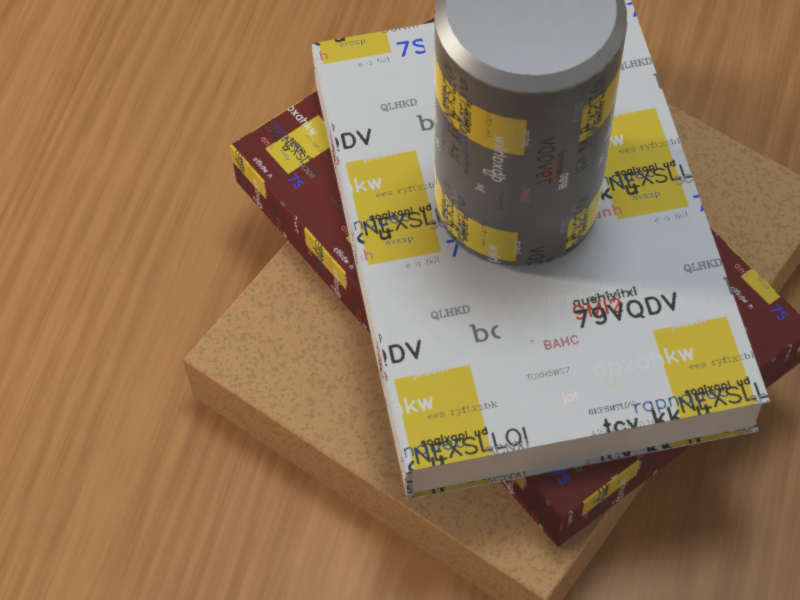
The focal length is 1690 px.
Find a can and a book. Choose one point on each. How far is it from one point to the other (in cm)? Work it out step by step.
Can: at (523, 122), depth ≈ 57.8 cm
Book: at (545, 332), depth ≈ 65.2 cm
Offset in the image plane ≈ 7.5 cm
Depth offset = 65.2 - 57.8 = 7.4 cm
Total distance = √(offset in the image plane² + depth offset²) = √(7.5² + 7.4²) = 10.5 cm
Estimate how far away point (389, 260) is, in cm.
66.9
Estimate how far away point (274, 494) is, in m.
0.721
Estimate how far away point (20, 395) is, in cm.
74.7
